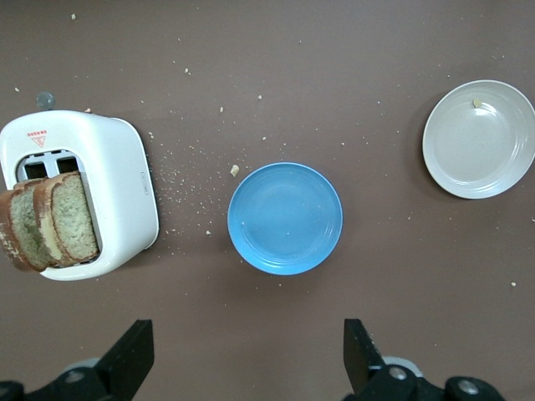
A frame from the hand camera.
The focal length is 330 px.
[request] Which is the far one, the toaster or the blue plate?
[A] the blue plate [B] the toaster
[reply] [A]
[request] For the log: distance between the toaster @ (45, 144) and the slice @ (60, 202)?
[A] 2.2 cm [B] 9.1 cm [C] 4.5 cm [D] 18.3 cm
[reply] [B]
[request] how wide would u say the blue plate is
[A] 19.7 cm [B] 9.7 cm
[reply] [A]
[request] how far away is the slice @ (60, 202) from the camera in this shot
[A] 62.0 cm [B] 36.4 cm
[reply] [B]
